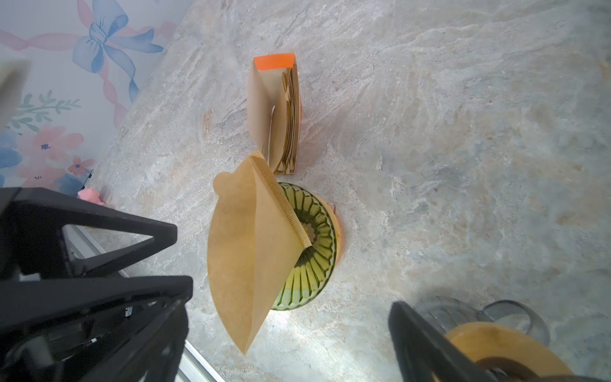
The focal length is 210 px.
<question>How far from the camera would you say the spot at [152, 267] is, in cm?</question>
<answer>39.0</answer>
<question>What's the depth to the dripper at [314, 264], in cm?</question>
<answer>21.4</answer>
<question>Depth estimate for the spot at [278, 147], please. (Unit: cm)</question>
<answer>32.8</answer>
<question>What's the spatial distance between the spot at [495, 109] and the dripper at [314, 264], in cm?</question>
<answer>32.1</answer>
